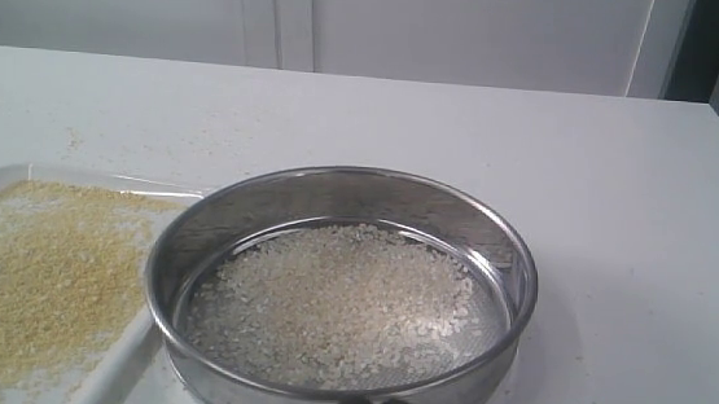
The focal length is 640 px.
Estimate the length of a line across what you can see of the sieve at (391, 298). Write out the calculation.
Real size ≈ 19.4 cm
Opposite edges: (160, 328), (536, 280)
Size in pixels = √((536 − 160)² + (328 − 280)²) = 379 px
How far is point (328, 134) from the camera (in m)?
0.596
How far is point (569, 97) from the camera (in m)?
0.681
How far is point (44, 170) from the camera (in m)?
0.498
